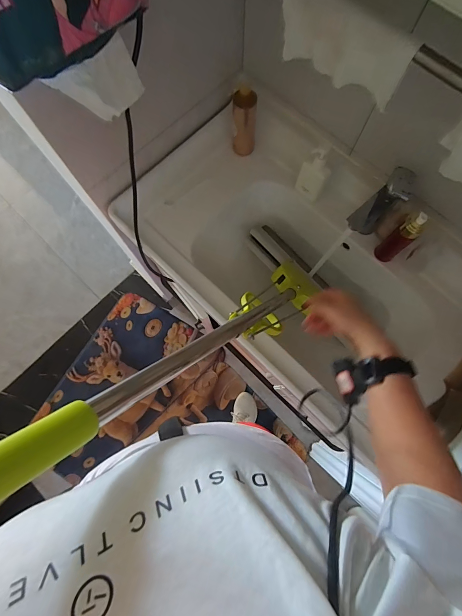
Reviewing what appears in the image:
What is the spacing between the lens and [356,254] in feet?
2.511

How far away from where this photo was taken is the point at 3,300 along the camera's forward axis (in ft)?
5.341

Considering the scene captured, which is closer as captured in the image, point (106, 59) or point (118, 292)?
point (106, 59)

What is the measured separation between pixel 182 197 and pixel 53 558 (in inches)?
27.73

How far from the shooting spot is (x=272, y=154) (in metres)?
0.807

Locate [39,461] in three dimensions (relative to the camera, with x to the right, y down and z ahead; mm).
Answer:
(-131, 105, 213)

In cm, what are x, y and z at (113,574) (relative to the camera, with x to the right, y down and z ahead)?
(-7.0, 15.9, 18.6)

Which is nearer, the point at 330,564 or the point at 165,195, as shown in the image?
the point at 330,564

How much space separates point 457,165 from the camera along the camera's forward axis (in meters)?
0.450

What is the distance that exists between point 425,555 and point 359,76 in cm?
54.7

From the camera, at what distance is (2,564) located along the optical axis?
203 mm

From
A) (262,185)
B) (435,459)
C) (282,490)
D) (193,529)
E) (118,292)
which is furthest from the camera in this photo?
(118,292)

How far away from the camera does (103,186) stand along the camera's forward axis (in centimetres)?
68.5

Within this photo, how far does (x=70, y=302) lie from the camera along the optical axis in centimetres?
153.7

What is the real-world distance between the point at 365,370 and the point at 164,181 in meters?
0.613

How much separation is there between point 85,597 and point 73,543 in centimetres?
3.5

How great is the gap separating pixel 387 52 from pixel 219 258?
0.496m

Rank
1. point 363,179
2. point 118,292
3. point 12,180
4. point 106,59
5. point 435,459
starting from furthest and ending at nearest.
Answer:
point 12,180 → point 118,292 → point 363,179 → point 106,59 → point 435,459

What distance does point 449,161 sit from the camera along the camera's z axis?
45.7cm

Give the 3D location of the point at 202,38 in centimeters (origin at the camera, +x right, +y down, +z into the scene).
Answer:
(-5.4, -51.6, 59.7)

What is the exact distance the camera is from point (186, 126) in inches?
28.96

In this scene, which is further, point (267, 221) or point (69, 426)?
point (267, 221)

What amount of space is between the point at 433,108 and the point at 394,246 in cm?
25.5
